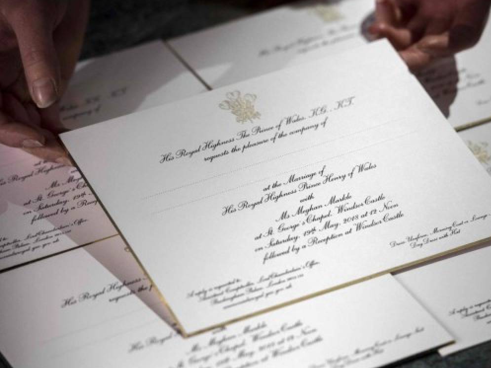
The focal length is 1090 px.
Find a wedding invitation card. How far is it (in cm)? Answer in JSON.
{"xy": [288, 186], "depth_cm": 46.8}
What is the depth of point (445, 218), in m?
0.463
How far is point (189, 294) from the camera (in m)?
0.440
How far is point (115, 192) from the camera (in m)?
0.461
